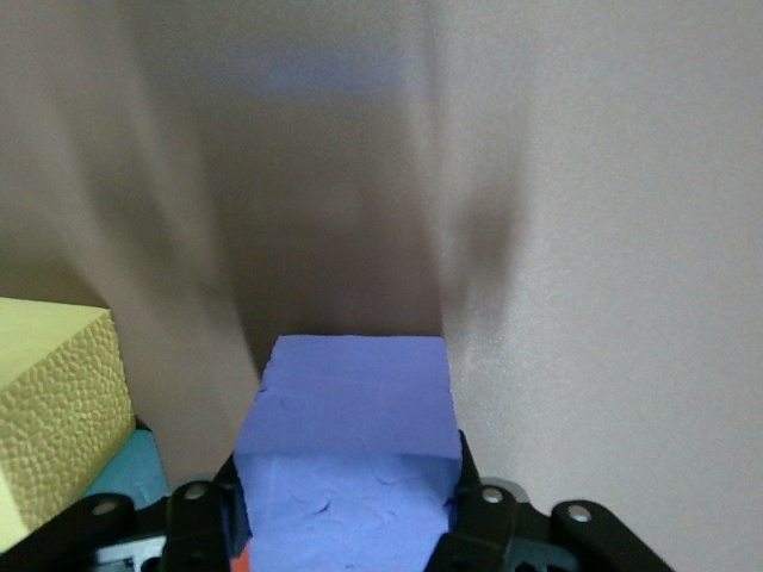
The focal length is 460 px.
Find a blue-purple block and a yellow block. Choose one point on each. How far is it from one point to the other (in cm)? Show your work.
Blue-purple block: pixel (348, 453), depth ≈ 11.6 cm
Yellow block: pixel (67, 417), depth ≈ 15.7 cm
Offset across the image ≈ 10.0 cm
Depth offset = 15.7 − 11.6 = 4.1 cm
Distance = √(offset across the image² + depth offset²) = √(10.0² + 4.1²) = 10.8 cm
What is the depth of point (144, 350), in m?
0.18
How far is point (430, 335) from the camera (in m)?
0.17
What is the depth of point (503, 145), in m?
0.14
